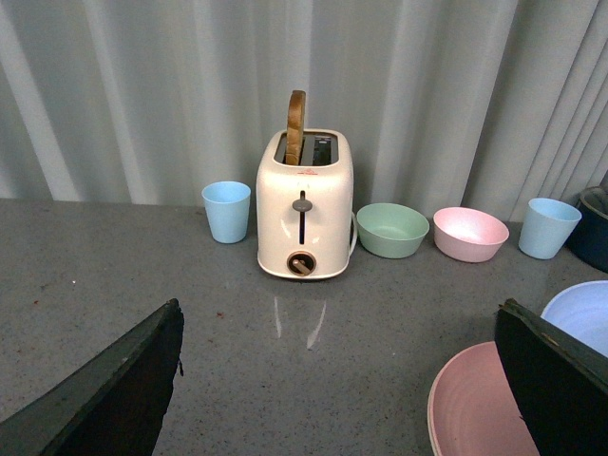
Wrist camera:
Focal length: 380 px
[request] Is point x=351, y=350 nearer to the camera than point x=199, y=204, or the other way round?
A) point x=199, y=204 B) point x=351, y=350
[reply] B)
[request] Quick sanity check: point x=403, y=151 more than 53 inches out from the camera?
A) Yes B) No
[reply] B)
[request] What's the 3D distance point x=181, y=91 to point x=403, y=151?
A) 16 inches B) 37 inches C) 24 inches
[reply] A)
